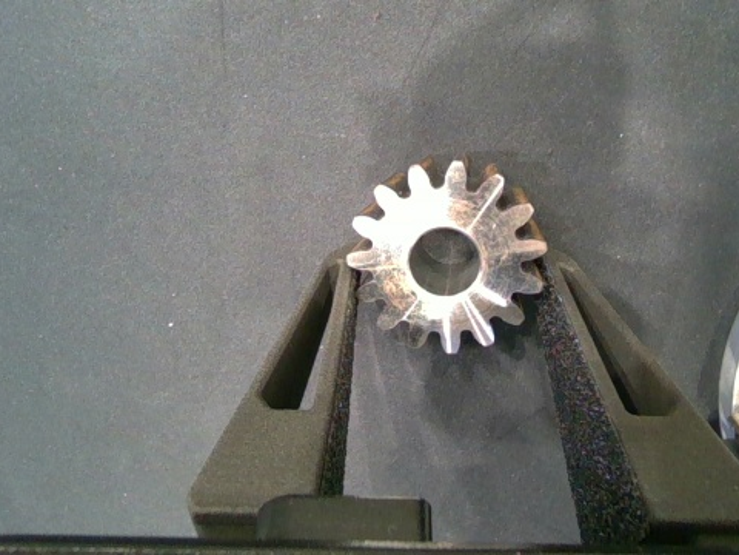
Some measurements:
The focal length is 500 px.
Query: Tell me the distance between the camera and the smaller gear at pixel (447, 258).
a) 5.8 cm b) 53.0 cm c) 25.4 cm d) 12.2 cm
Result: d
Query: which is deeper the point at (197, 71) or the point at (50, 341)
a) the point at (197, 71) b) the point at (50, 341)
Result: b
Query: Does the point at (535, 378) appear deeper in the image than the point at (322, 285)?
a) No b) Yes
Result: b
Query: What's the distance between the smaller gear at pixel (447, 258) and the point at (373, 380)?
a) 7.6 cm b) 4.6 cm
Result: b
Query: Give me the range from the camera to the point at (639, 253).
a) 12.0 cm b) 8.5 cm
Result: a
